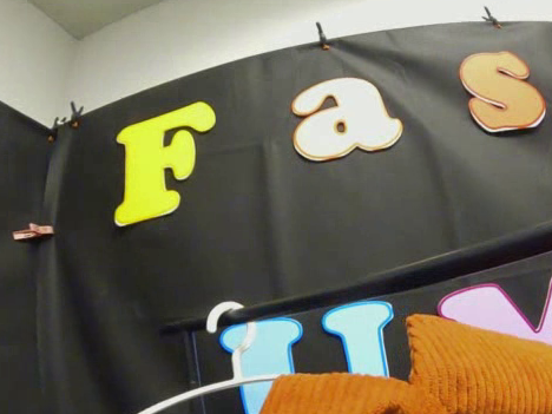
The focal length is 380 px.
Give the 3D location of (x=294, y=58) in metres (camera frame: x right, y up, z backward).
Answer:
(0.047, 0.437, -0.908)

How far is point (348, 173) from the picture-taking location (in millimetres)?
725

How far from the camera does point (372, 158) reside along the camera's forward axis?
72.6cm

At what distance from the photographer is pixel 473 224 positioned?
0.621 metres

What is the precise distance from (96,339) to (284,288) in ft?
1.498

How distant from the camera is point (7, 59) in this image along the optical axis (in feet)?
4.538

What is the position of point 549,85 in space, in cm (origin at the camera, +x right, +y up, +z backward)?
(64.3, 34.8, -68.5)

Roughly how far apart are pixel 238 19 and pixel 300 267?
4.713 feet

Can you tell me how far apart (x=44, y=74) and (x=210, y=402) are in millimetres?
1935

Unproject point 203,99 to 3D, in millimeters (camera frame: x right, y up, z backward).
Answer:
(-182, 313, -917)

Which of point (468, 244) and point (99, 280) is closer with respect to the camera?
point (468, 244)

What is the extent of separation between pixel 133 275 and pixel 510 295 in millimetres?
745

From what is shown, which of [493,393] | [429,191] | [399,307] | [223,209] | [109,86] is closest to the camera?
[493,393]

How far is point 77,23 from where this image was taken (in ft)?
6.052

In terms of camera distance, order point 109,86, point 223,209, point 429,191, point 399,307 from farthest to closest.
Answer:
1. point 109,86
2. point 223,209
3. point 429,191
4. point 399,307

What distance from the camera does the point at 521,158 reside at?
64.2 centimetres

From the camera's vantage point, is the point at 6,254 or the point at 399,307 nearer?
the point at 399,307

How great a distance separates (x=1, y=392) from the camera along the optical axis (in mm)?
577

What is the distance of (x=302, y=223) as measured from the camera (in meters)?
0.707

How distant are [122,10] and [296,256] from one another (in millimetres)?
2097

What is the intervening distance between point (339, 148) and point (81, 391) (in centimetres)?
84.0

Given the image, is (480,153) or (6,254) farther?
(6,254)

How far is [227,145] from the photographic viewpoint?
2.723 feet
